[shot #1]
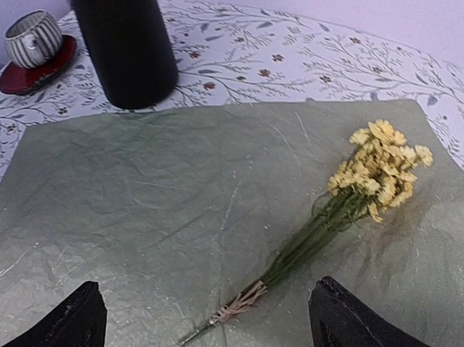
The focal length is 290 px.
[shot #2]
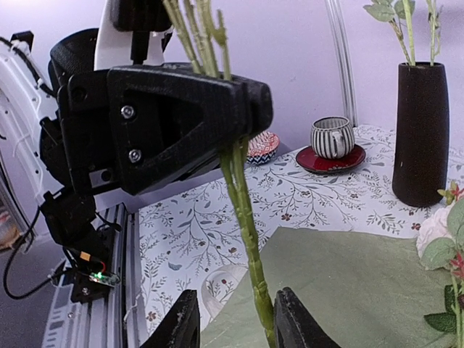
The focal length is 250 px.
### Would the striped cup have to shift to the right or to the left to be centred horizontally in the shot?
left

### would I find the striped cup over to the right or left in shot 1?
left

